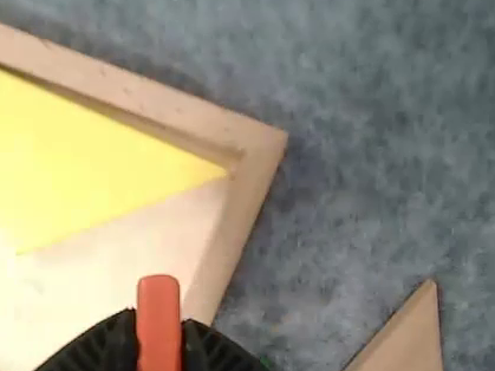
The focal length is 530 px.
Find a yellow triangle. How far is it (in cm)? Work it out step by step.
Pixel: (60, 164)
Opposite edges: (7, 233), (68, 99)
Size in pixels = √((68 − 7)² + (233 − 99)²) = 147 px
True size ≈ 4.5 cm
Distance = focal length × true size / size in pixels = 530 × 4.5 / 147 = 16.2 cm
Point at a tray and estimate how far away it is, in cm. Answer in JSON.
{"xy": [249, 153], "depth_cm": 15.3}
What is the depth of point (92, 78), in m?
0.151
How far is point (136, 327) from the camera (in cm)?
11.6
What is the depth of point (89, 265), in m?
0.171
